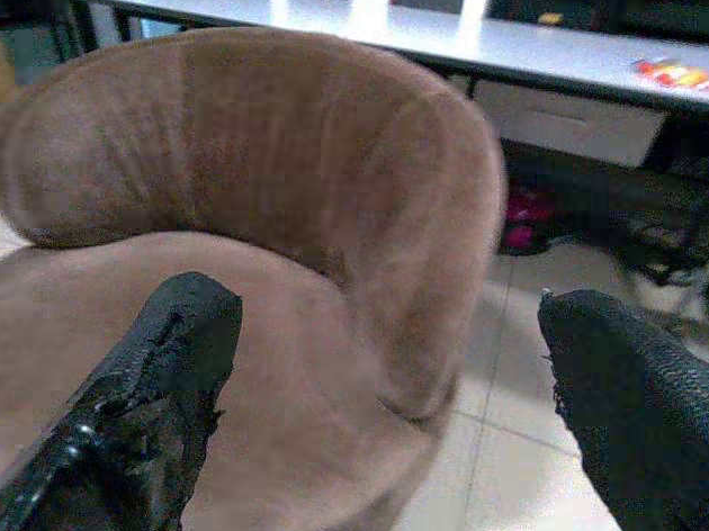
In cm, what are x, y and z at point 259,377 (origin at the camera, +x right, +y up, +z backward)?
(-12.5, -14.7, -60.0)

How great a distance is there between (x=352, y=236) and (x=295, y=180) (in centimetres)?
15.6

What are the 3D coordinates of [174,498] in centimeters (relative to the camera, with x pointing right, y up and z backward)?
(-2.7, -3.5, -7.0)

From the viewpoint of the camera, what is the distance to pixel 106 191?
813 mm

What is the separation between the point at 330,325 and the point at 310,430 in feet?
0.607

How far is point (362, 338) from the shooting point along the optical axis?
0.615 meters

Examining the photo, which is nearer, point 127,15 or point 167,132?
point 167,132

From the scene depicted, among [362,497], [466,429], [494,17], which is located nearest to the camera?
[362,497]

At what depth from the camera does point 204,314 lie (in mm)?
79

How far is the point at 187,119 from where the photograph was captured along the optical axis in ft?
2.678

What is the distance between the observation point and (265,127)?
78.5cm

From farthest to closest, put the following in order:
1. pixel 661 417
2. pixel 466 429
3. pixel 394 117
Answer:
pixel 466 429 > pixel 394 117 > pixel 661 417

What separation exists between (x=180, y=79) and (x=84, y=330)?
461mm

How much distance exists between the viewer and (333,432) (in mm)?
565

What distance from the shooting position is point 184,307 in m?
0.079

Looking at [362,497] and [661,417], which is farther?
[362,497]

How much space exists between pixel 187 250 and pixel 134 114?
0.254 metres

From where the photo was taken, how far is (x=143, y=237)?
864 millimetres

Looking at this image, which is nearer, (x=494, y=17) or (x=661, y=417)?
(x=661, y=417)

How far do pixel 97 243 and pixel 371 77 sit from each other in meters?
0.574

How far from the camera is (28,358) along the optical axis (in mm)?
594

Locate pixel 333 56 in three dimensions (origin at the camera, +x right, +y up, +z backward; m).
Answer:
(-0.035, 0.351, -0.762)

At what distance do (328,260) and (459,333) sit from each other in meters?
0.333
